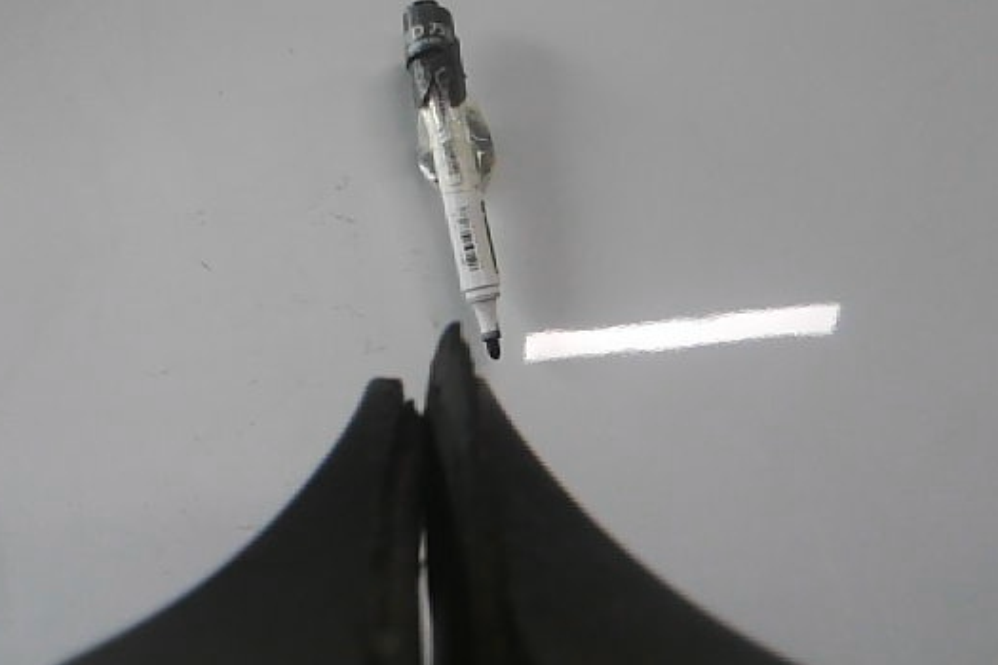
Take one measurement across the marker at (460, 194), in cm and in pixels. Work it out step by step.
Real size ≈ 12.8 cm
Endpoints: (435, 2), (479, 335)
Size in the image = √((479 - 435)² + (335 - 2)²) = 336 px
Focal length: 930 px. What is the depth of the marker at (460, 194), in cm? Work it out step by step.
Distance from the camera = focal length · real size / size in the image = 930 · 12.8 / 336 = 35.4 cm
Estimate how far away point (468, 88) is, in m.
0.375
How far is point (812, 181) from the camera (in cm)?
36.5
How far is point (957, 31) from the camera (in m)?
0.376
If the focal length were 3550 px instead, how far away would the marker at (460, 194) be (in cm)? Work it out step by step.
Distance from the camera = focal length · real size / size in the image = 3550 · 12.8 / 336 = 135.2 cm
